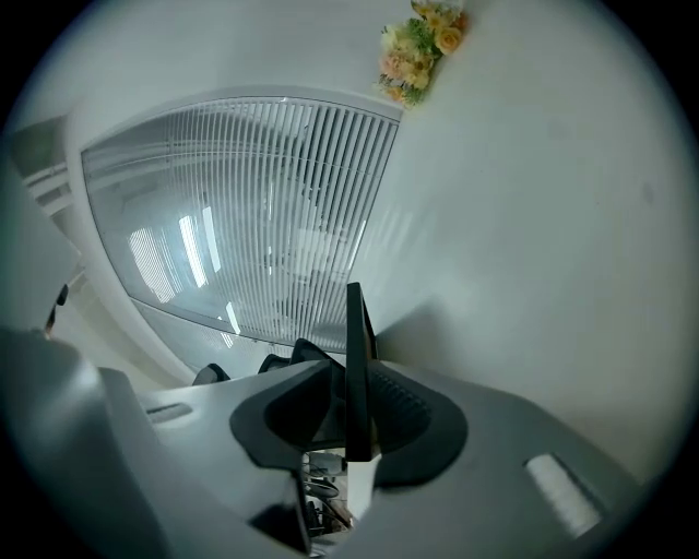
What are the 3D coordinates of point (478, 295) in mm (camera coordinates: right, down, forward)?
(88, 11, 95)

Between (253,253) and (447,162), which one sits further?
(253,253)

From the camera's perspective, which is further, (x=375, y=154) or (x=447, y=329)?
(x=375, y=154)

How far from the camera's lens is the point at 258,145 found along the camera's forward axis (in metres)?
0.370

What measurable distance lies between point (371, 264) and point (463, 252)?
0.834ft

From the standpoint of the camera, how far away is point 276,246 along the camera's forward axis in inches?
21.97

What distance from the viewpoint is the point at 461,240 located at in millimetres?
118

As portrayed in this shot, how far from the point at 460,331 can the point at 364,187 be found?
0.445m

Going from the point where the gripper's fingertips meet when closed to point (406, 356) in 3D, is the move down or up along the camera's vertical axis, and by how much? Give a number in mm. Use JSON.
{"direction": "down", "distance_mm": 31}

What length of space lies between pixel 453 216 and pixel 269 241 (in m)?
0.570

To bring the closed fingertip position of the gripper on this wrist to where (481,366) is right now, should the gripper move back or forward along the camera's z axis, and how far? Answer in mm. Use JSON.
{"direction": "back", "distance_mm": 28}

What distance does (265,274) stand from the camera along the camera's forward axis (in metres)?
0.633

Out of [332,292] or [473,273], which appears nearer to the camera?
[473,273]

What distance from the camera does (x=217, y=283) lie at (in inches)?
26.11

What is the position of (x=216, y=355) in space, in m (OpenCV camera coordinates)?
(-1.207, 0.701, 1.193)

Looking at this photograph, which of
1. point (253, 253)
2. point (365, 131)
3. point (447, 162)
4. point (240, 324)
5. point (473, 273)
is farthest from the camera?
point (240, 324)

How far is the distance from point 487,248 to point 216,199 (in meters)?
0.707

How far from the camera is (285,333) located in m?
0.888

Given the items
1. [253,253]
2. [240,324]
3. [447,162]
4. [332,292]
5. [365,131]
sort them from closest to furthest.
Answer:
[447,162] < [365,131] < [253,253] < [332,292] < [240,324]

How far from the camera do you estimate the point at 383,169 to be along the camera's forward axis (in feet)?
1.318

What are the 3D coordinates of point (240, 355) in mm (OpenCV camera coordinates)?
(-878, 623, 1133)

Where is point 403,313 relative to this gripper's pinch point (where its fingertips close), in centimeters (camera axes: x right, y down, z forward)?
(7.3, -1.1, 8.6)

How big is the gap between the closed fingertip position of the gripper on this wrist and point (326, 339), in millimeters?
870

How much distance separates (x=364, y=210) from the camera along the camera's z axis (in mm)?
472

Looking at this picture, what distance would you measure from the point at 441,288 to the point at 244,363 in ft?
5.456

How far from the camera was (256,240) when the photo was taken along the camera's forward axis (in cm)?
54.5

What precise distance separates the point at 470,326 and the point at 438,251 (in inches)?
3.08
